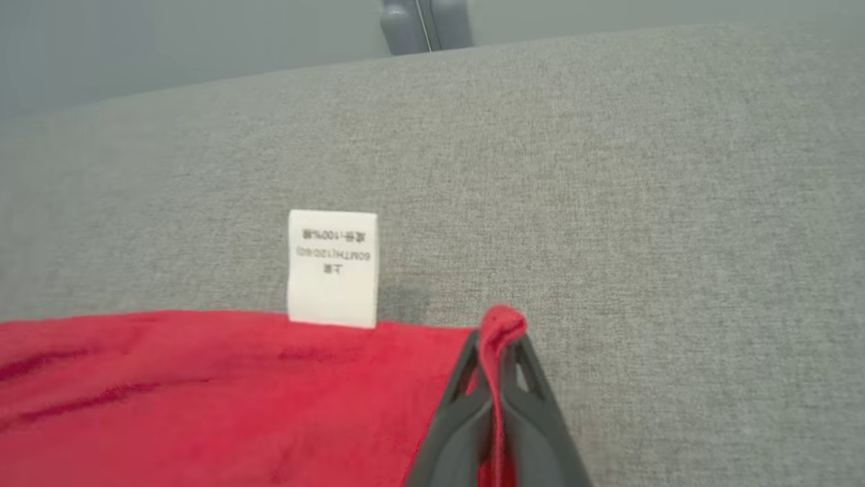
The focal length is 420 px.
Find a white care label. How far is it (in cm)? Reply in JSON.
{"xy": [331, 235], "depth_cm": 13.0}
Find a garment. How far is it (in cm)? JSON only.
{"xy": [176, 446], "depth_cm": 12.6}
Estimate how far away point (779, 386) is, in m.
0.121
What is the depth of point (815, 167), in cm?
15.5
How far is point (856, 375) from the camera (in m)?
0.120
